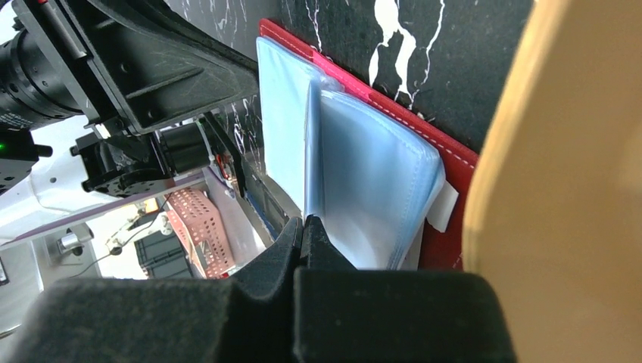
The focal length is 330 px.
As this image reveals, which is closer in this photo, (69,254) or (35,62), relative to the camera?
(35,62)

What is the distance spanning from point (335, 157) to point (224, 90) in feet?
0.32

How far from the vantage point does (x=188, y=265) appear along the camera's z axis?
2611mm

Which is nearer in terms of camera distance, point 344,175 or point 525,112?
point 525,112

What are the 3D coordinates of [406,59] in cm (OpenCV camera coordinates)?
(2.6, -3.9, 10.2)

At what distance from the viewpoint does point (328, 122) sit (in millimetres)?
135

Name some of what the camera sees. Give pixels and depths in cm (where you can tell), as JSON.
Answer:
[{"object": "thin pale card", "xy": [282, 128], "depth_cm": 18.6}, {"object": "holder", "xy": [561, 189]}]

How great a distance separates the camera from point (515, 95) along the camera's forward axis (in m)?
0.03

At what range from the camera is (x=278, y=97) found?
0.18 m

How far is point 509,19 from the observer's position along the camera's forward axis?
2.81 inches

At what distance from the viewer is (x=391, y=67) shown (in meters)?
0.11

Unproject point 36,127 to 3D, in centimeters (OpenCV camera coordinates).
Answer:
(-21.2, -4.3, 24.2)

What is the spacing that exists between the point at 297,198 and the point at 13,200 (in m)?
0.35

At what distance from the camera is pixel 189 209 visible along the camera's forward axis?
2.499 feet

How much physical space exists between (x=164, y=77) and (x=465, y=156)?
17.4cm

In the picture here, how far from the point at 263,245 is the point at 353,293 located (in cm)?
41.0

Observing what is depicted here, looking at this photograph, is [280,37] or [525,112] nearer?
[525,112]

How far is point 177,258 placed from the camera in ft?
8.75
